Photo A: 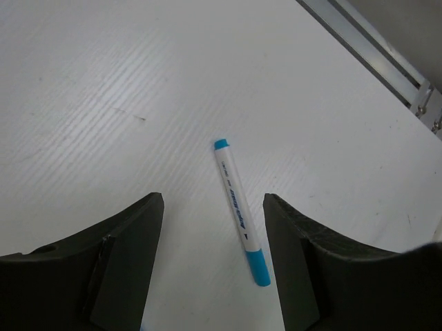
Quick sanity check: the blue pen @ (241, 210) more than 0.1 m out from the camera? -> yes
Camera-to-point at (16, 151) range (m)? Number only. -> 0.175
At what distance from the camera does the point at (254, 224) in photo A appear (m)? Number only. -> 0.223
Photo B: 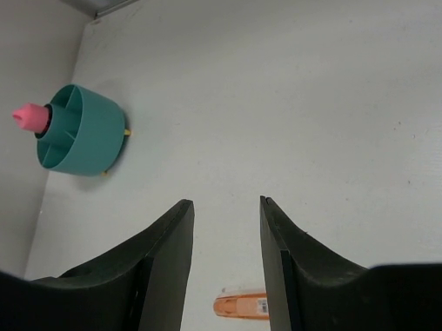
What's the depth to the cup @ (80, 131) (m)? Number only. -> 0.526
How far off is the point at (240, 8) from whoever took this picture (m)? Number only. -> 0.500
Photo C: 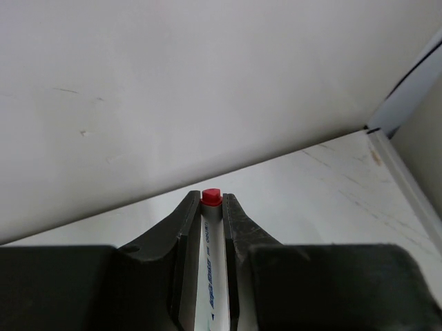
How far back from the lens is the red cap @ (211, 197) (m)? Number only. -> 0.148
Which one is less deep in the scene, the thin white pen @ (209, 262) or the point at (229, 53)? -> thin white pen @ (209, 262)
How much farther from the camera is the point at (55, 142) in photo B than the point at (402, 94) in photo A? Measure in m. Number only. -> 0.277
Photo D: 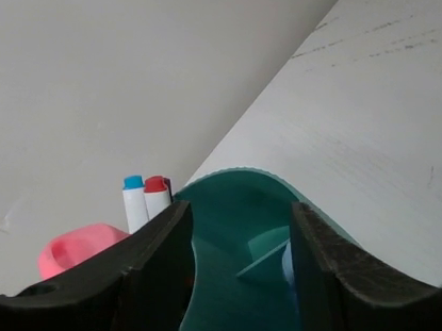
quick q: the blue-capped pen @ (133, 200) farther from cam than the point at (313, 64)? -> no
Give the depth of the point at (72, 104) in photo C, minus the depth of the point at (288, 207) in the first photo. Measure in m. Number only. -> 0.124
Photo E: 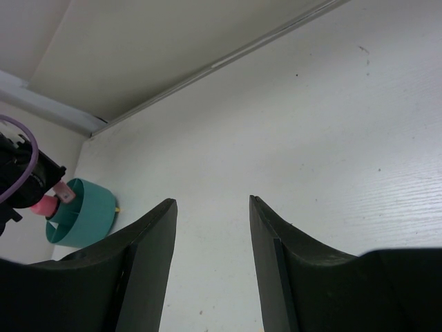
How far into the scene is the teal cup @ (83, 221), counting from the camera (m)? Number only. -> 0.544
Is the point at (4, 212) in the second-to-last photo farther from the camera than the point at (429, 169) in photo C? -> no
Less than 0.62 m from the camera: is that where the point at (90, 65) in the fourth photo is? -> yes
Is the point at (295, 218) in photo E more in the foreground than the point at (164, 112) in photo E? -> yes
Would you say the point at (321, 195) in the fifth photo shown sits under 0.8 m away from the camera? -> yes
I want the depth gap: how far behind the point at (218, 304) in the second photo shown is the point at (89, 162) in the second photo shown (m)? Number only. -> 0.160
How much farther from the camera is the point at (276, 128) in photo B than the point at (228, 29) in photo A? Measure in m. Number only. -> 0.190
